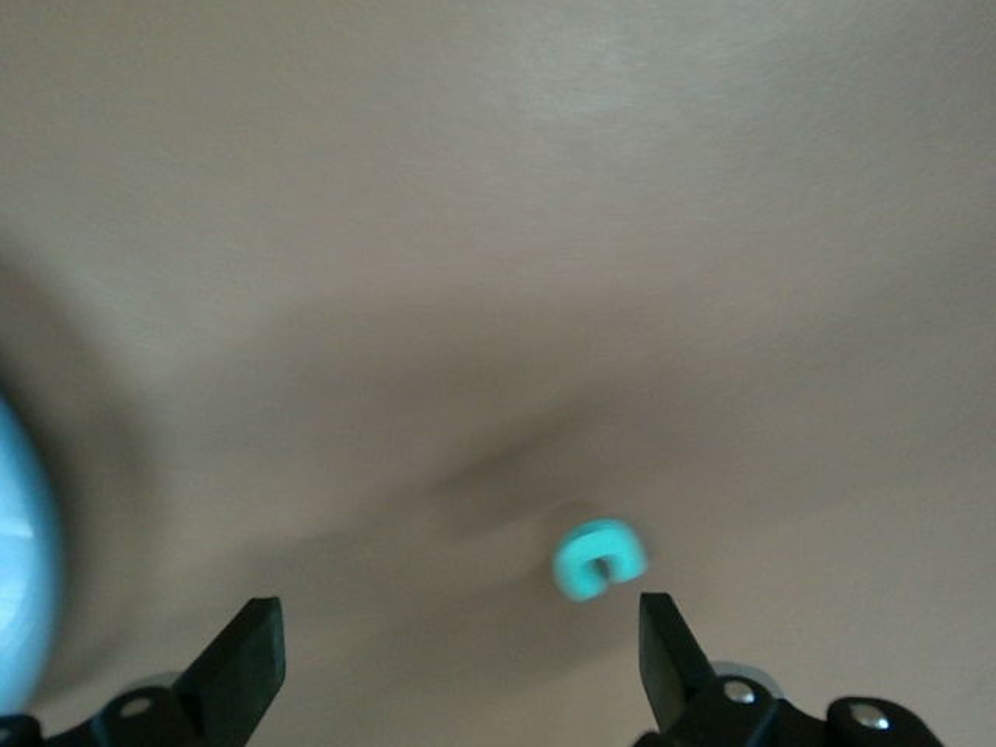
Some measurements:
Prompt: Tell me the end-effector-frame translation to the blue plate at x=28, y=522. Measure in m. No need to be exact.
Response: left by 0.13 / up by 0.02 / forward by 0.02

